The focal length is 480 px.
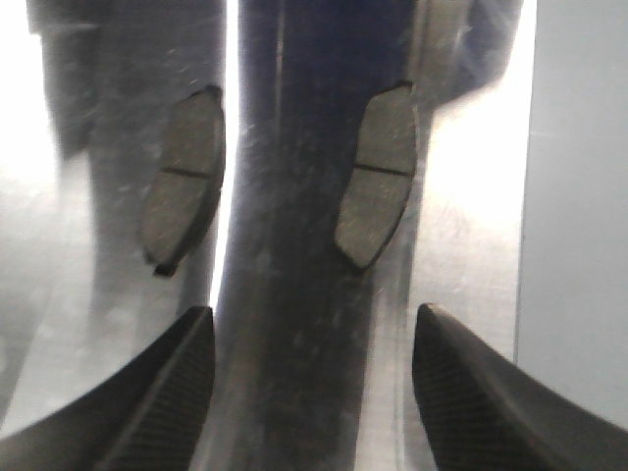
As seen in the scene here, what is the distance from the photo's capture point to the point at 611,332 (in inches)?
35.44

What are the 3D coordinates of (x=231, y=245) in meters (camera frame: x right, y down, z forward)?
(-0.047, 0.015, 0.276)

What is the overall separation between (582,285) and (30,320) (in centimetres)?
87.1

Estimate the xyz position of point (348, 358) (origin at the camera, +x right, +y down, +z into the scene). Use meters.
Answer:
(0.019, 0.074, 0.260)

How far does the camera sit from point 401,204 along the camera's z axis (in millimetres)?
255

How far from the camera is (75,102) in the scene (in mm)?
302

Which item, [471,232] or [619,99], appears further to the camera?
[619,99]

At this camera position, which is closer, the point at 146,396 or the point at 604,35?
the point at 146,396

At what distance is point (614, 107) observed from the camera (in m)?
0.91

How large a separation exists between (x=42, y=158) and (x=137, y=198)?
0.07 m

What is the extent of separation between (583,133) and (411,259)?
0.80 m

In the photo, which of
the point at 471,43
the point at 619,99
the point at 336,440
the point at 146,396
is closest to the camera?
the point at 146,396

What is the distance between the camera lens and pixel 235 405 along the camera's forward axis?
0.27 m

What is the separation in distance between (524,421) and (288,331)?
20.8 cm

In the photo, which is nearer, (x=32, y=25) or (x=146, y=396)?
(x=146, y=396)

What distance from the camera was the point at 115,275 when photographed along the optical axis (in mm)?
282

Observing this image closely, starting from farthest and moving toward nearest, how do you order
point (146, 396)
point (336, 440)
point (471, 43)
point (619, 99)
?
point (619, 99) → point (471, 43) → point (336, 440) → point (146, 396)

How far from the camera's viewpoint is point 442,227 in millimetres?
262

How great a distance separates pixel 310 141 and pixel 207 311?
18.1 cm

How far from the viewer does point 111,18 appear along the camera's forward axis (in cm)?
30.8

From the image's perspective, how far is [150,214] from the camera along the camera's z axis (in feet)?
0.91

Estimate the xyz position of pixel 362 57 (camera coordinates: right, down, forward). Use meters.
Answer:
(0.029, -0.095, 0.284)

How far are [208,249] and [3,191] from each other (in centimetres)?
13.7
